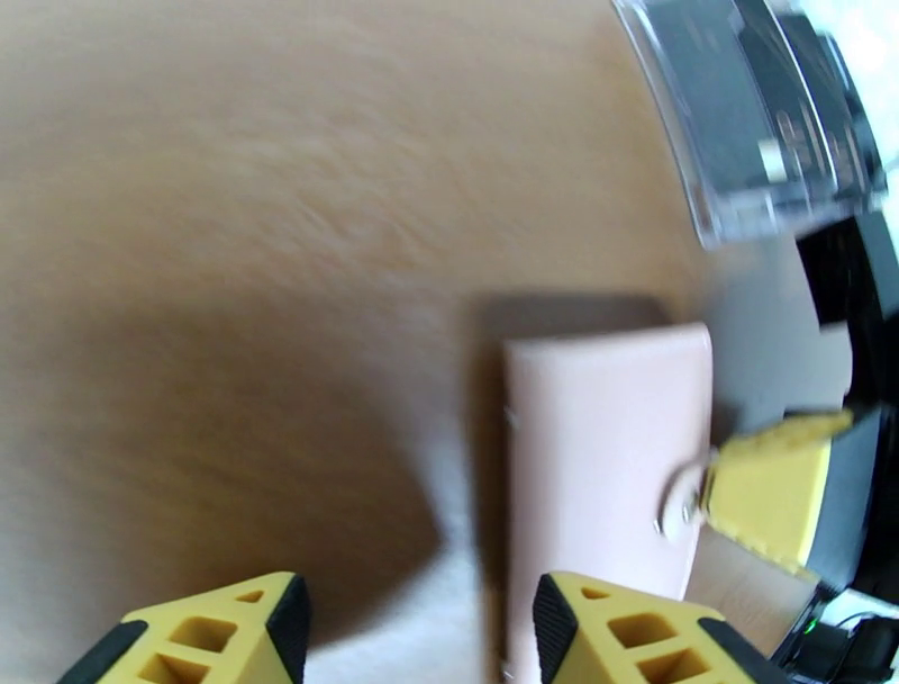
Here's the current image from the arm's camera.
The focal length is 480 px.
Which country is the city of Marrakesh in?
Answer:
Morocco
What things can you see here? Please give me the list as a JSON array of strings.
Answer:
["brown wood-look surface", "pale pink case with a snap", "yellow item beside the case", "clear plastic container with dark contents", "two yellow and black gripper fingers"]
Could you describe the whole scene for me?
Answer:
A gripper's two yellow fingers with black pads reach in from the bottom over a brown, wood-look surface. A pale pink case with a snap closure lies on the right, next to something yellow, and a clear plastic container with dark contents is in the upper right. The view is a little blurry, and a soft shadow falls across the surface on the left.
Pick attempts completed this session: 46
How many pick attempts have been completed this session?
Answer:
46 pick attempts have been completed this session.
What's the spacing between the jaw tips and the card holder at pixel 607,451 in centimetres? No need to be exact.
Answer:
5 centimetres
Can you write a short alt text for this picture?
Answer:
A pale pink snap case lies on a brown surface near a gripper's yellow fingers.
